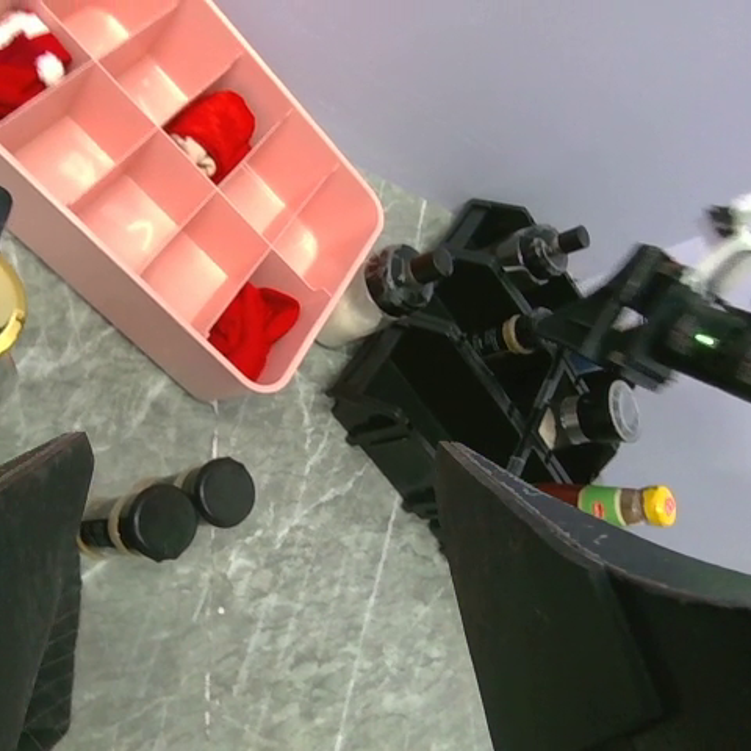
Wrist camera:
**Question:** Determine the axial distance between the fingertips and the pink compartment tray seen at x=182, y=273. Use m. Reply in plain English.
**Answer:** The pink compartment tray seen at x=182, y=273 is 0.298 m ahead.

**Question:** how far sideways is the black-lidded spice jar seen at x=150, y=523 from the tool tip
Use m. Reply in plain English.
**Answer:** Just about 0.067 m to the left.

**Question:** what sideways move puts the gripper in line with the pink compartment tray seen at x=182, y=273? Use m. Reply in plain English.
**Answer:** Roughly 0.082 m to the left.

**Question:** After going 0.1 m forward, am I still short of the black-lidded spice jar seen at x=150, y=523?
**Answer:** nope

